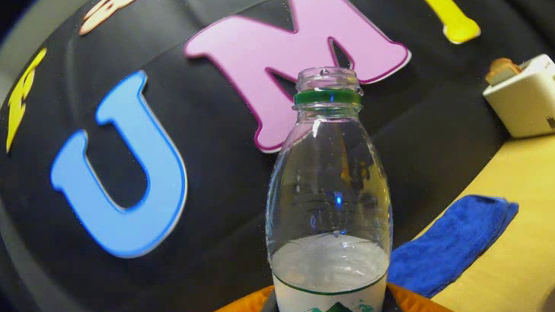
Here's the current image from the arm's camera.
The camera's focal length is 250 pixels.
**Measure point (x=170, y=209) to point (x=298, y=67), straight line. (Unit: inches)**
About 13.2 in apart.

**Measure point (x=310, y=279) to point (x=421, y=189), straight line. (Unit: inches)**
About 15.4 in apart.

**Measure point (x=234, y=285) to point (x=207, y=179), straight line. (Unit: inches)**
About 8.8 in apart.

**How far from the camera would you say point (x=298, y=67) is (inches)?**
It's about 15.0 in away.

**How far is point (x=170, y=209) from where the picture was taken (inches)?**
14.4 in.

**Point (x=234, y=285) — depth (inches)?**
It's 15.0 in away.

